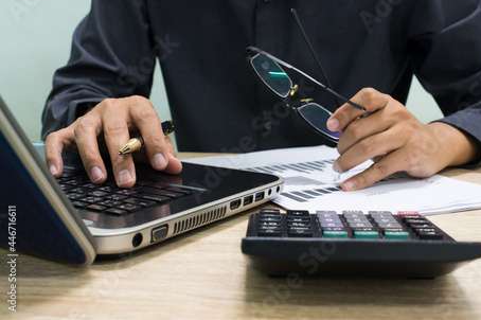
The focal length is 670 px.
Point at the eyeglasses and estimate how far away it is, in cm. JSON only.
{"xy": [289, 89], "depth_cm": 64.5}
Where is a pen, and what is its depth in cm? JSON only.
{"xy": [139, 140], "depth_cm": 55.6}
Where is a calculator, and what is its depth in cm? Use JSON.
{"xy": [352, 245], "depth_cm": 38.6}
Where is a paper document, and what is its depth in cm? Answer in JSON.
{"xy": [377, 197], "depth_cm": 56.6}
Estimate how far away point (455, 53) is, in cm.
85.1
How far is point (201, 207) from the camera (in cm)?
47.3
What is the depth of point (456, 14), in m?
0.859
